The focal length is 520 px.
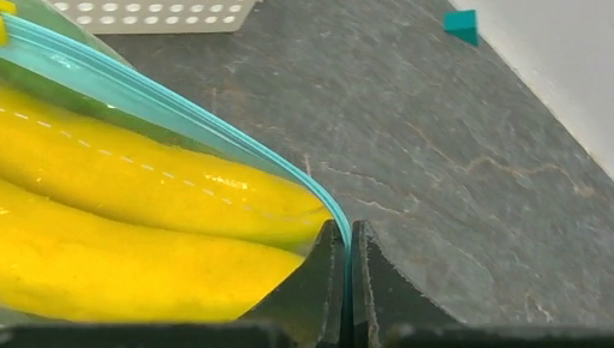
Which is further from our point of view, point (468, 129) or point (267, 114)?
point (468, 129)

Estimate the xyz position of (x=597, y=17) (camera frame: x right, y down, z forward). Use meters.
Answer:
(0.307, -0.166, 0.519)

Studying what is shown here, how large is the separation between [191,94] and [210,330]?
38.2cm

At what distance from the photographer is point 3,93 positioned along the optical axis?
0.153 meters

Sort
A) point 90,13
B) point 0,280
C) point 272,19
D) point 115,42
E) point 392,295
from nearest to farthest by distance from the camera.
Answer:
point 392,295 < point 0,280 < point 90,13 < point 115,42 < point 272,19

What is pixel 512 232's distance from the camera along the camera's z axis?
493 mm

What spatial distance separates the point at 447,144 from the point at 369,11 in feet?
0.509

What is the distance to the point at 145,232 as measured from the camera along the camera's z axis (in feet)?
0.535

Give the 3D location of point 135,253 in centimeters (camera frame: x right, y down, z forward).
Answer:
(-5.1, 2.4, 16.0)

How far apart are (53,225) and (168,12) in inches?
10.11

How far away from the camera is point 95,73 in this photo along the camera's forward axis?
0.476 ft

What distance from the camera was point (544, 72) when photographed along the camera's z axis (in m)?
0.589

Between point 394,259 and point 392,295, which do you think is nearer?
point 392,295

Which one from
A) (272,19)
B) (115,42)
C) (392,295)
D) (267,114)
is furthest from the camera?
(272,19)

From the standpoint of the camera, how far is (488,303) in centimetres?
45.0

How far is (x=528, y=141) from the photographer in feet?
1.811

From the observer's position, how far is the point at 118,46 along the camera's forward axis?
391 millimetres

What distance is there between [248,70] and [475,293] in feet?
0.900

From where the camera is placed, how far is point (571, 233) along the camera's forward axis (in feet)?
1.736

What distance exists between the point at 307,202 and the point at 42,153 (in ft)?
0.254

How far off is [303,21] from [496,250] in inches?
10.99

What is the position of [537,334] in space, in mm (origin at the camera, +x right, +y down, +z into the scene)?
(15, 10, 33)

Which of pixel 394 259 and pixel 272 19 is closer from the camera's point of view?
pixel 394 259
